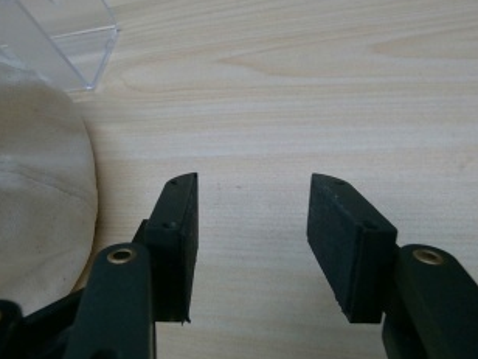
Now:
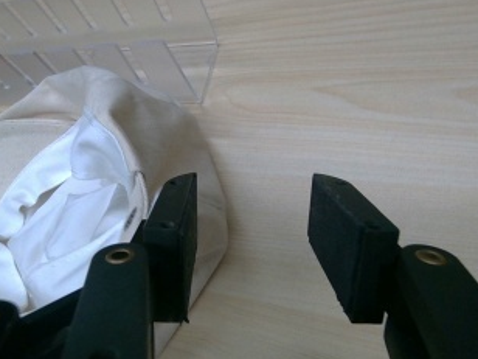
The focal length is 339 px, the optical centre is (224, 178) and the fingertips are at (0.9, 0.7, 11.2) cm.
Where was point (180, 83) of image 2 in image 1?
[66, 70]
